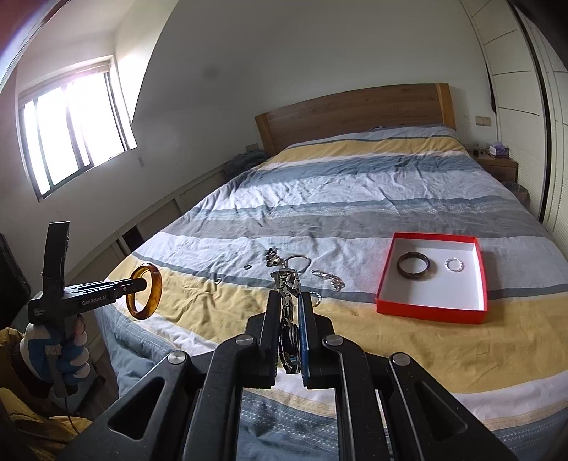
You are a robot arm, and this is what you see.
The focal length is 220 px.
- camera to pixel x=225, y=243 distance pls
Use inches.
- 29.4 in.
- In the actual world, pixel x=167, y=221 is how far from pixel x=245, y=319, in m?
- 1.632 m.
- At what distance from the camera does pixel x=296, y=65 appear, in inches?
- 60.4 in.
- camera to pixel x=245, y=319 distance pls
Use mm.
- 422 mm.
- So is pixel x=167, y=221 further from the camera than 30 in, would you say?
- Yes.
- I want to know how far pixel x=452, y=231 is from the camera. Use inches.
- 17.4 in.
